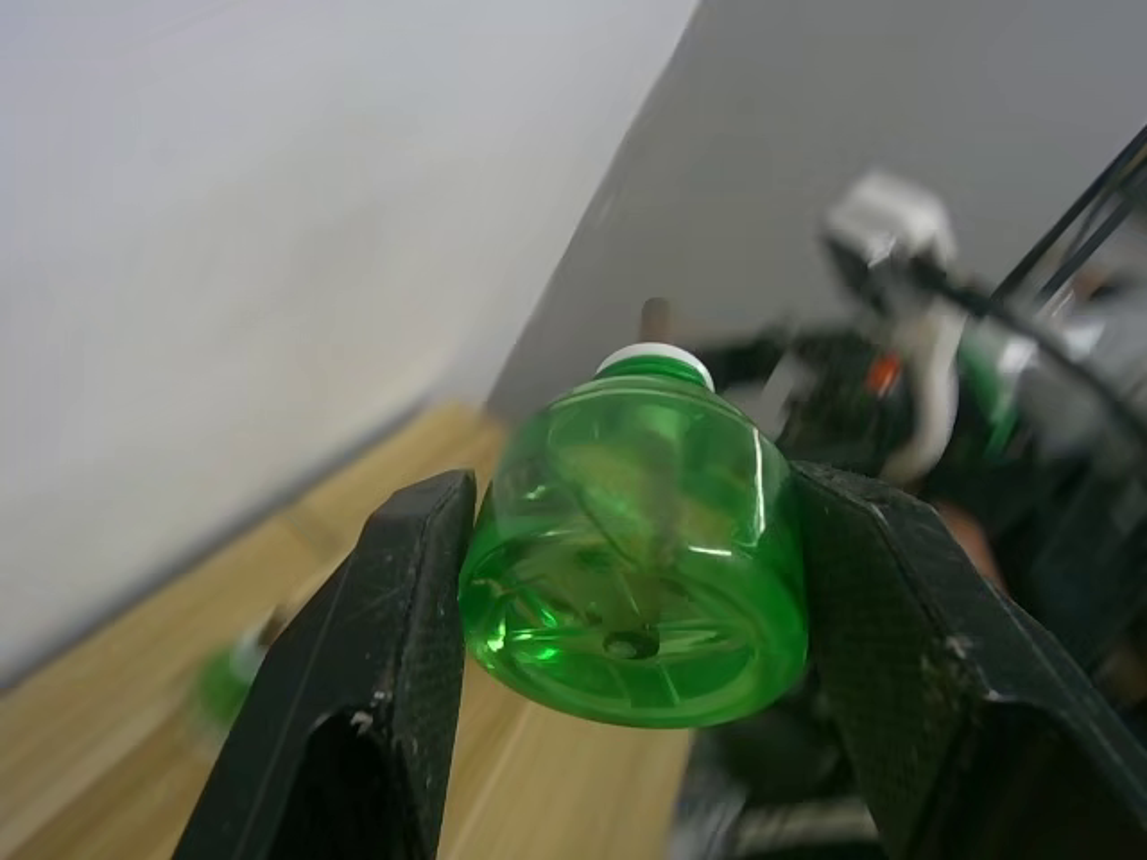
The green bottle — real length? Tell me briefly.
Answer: It's about 6.0 centimetres long.
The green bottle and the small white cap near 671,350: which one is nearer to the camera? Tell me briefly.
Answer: Closer: the green bottle
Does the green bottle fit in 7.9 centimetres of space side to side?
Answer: Yes.
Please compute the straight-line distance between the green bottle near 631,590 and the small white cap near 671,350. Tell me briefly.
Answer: Somewhere around 5.3 centimetres.
